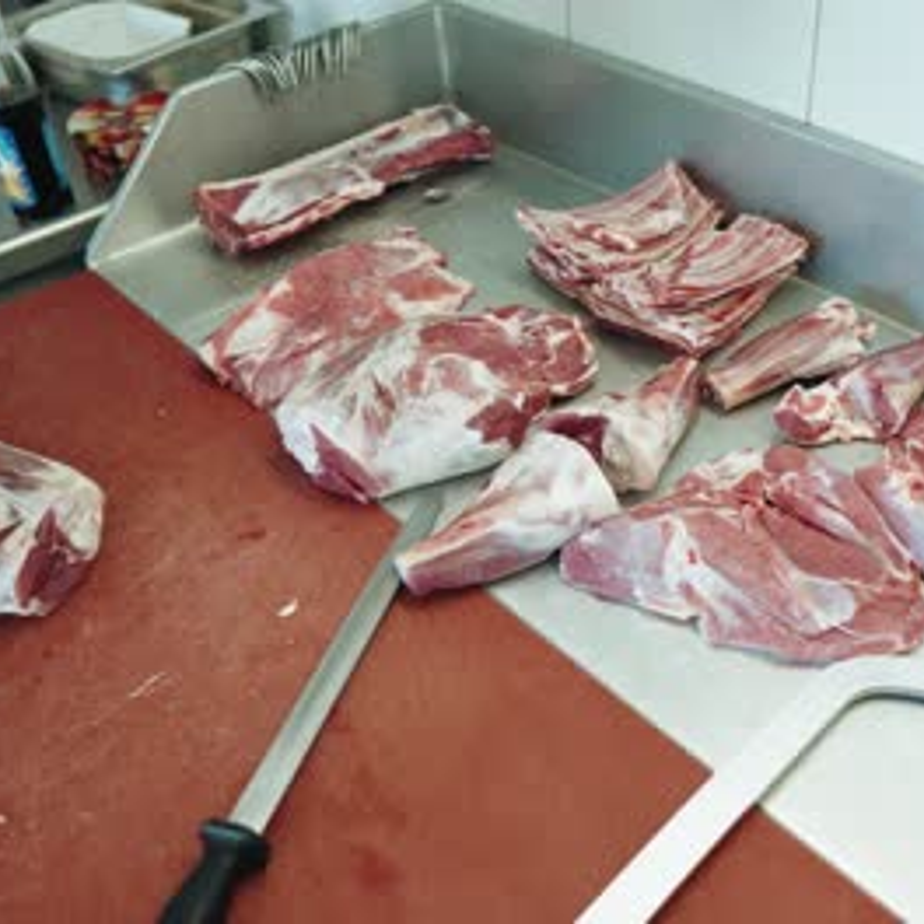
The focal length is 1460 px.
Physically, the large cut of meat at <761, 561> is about 235 millimetres in length.
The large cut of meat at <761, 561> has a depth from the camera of 1000 millimetres.
